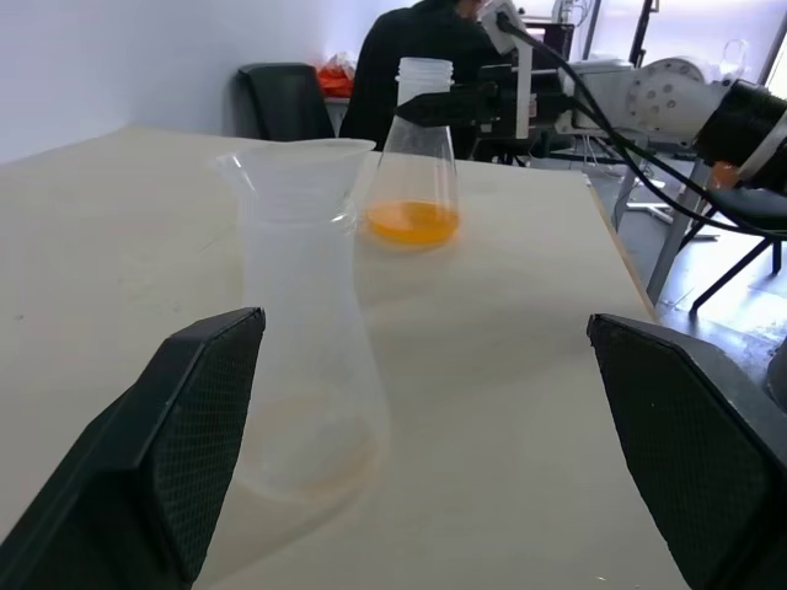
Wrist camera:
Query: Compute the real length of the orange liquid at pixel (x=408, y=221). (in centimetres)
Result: Probably 8.1 centimetres.
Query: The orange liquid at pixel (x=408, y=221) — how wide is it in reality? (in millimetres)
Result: 37 millimetres
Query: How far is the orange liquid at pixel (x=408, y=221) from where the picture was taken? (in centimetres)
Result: About 42.4 centimetres from the camera.
